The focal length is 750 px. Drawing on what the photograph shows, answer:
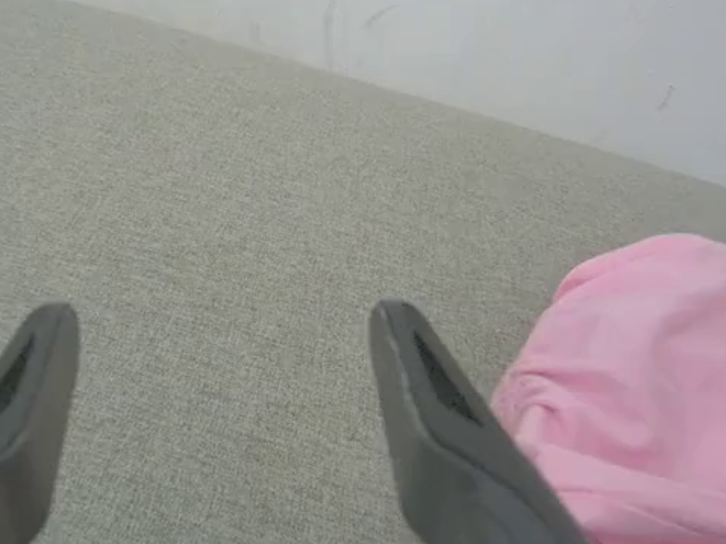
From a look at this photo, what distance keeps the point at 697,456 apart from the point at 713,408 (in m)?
0.02

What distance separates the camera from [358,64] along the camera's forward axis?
1.964 ft

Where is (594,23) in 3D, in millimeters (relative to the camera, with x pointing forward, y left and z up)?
(561, -166, 181)

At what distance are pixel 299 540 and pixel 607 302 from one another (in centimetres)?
10.8

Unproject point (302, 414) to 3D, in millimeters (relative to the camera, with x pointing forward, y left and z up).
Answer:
(224, 19, -42)

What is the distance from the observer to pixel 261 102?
379mm

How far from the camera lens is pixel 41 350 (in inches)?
3.38

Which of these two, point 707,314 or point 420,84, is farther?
point 420,84

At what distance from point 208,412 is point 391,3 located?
0.43 meters

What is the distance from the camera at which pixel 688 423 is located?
0.21 meters

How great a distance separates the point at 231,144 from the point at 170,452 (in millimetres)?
165

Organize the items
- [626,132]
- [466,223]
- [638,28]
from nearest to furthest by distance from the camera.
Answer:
[466,223], [638,28], [626,132]

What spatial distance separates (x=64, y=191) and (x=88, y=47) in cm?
15.3

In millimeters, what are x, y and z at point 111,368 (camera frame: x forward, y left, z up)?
(219, 76, -30)

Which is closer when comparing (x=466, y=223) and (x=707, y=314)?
(x=707, y=314)

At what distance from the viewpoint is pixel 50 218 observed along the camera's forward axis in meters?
0.26

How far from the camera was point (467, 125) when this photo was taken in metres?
0.42

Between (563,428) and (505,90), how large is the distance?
44.6 centimetres

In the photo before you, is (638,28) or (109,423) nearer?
(109,423)

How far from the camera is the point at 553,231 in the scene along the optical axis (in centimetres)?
33.9

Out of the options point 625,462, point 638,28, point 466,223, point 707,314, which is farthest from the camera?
point 638,28

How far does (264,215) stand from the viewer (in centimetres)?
29.3

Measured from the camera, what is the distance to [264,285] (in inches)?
10.28
